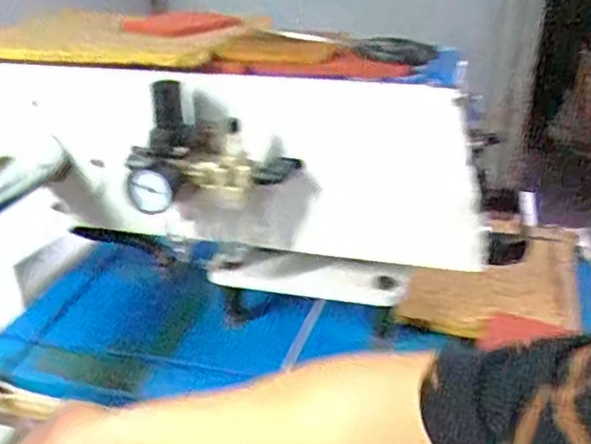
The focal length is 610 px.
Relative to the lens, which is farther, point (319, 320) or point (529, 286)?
point (529, 286)

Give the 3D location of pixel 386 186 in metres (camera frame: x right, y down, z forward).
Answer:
(0.089, -0.034, 0.597)

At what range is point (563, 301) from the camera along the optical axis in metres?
0.69

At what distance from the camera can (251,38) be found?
573 millimetres

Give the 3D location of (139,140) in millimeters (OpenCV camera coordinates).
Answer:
(-143, -75, 559)

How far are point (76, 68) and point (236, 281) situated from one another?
24.3 cm

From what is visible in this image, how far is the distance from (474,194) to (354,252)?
16.6 centimetres

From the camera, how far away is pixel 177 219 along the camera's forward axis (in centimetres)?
56.9

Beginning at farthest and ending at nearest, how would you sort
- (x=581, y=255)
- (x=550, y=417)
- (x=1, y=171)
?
(x=581, y=255) → (x=1, y=171) → (x=550, y=417)

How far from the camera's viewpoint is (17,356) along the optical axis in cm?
61.2

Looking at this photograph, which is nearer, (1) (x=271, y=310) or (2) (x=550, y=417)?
(2) (x=550, y=417)

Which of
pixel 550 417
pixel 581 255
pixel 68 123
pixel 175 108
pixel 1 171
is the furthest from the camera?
pixel 581 255

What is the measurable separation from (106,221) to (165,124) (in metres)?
0.16

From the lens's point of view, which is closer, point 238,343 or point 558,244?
point 238,343

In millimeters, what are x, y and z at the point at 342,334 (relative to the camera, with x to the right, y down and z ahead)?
(48, 114, 618)

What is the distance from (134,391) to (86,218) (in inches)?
8.20

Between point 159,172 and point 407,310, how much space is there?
0.32 metres

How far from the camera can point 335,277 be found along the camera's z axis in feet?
1.91

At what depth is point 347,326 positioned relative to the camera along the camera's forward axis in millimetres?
611

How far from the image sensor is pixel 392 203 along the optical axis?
61.7 cm

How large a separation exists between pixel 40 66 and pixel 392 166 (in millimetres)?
332

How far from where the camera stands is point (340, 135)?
21.80 inches

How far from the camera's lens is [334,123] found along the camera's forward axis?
54.3 centimetres
